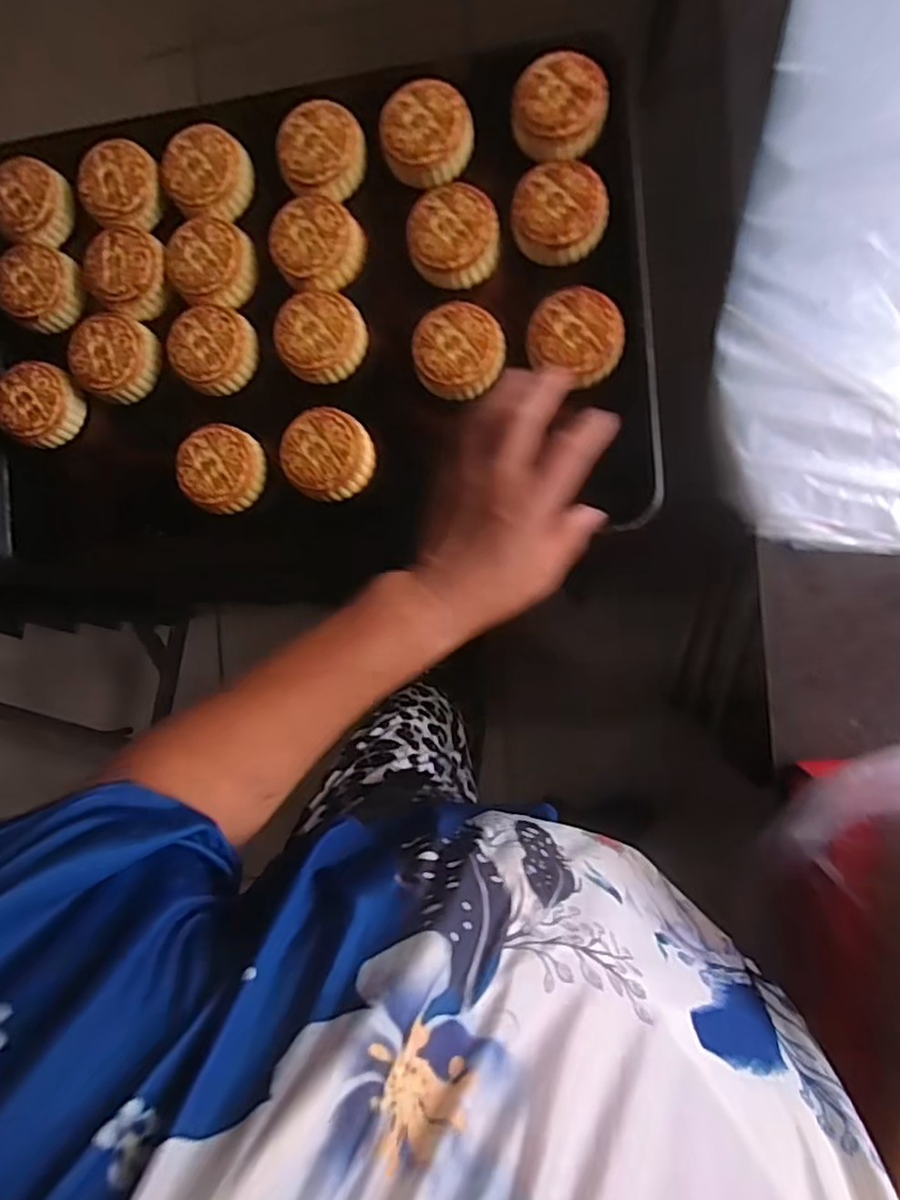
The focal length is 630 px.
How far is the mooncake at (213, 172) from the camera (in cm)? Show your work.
Edges: (207, 123), (207, 217)
Real size: about 8.3 cm
Apparent size = 217 - 123 = 94 px
Distance = focal length * real size / apparent size = 630 * 8.3 / 94 = 55.6 cm
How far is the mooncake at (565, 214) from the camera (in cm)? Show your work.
Edges: (561, 161), (560, 267)
Real size: about 8.5 cm
Apparent size = sqrt((561 - 560)^2 + (267 - 161)^2) = 106 px
Distance = focal length * real size / apparent size = 630 * 8.5 / 106 = 50.5 cm
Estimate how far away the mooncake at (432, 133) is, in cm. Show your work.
Edges: (427, 77), (426, 190)
Real size: about 9.4 cm
Apparent size = sqrt((427 - 426)^2 + (190 - 77)^2) = 113 px
Distance = focal length * real size / apparent size = 630 * 9.4 / 113 = 52.4 cm
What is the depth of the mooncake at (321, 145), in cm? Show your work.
Edges: (327, 99), (327, 197)
Real size: about 8.4 cm
Apparent size = 197 - 99 = 98 px
Distance = focal length * real size / apparent size = 630 * 8.4 / 98 = 54.0 cm
